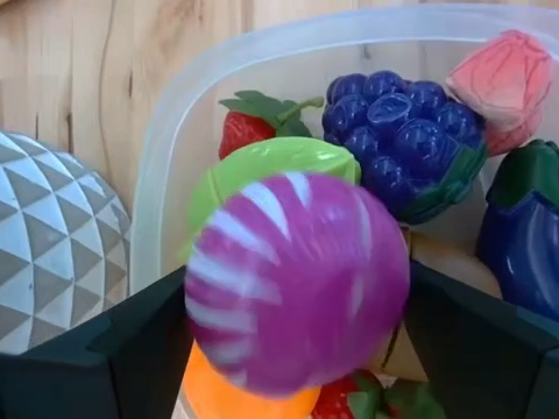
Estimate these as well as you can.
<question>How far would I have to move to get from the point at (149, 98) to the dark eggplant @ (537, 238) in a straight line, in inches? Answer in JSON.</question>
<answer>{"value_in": 7}</answer>
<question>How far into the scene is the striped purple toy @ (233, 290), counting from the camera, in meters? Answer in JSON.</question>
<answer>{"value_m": 0.08}</answer>
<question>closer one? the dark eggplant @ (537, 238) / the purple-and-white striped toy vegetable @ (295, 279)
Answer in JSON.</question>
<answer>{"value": "purple-and-white striped toy vegetable"}</answer>
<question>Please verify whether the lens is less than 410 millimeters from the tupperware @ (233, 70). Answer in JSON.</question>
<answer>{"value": true}</answer>
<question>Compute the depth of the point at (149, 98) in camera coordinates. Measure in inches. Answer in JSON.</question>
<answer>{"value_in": 7}</answer>
